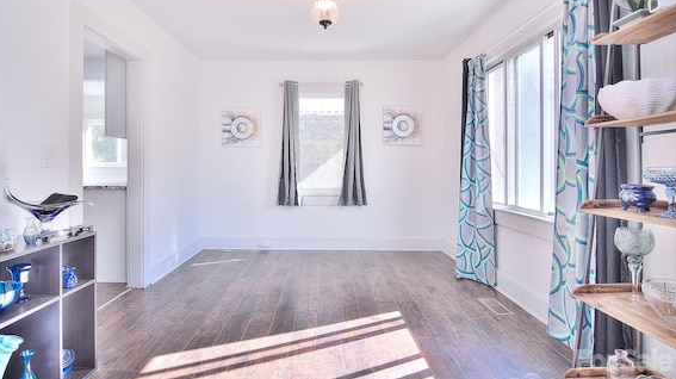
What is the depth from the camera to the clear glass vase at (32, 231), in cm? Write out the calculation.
Edges: (33, 218), (27, 246)
Physical span parallel to the image plane: about 13.2 cm
Span in the image = sqrt((33 - 27)^2 + (246 - 218)^2) = 29 px
Focal length: about 370 px
Depth = focal length * physical span / span in the image = 370 * 13.2 / 29 = 168.4 cm
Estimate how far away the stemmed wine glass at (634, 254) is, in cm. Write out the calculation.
Edges: (619, 226), (642, 302)
Physical span parallel to the image plane: about 33.1 cm
Span in the image = sqrt((642 - 619)^2 + (302 - 226)^2) = 79 px
Depth = focal length * physical span / span in the image = 370 * 33.1 / 79 = 155.0 cm
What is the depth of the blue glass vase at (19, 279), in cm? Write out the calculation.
Edges: (19, 263), (24, 301)
Physical span parallel to the image plane: about 17.7 cm
Span in the image = sqrt((24 - 19)^2 + (301 - 263)^2) = 38 px
Depth = focal length * physical span / span in the image = 370 * 17.7 / 38 = 172.3 cm
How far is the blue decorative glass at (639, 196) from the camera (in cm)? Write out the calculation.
Edges: (619, 197), (656, 197)
Physical span parallel to the image plane: about 15.1 cm
Span in the image = 656 - 619 = 37 px
Depth = focal length * physical span / span in the image = 370 * 15.1 / 37 = 151.0 cm
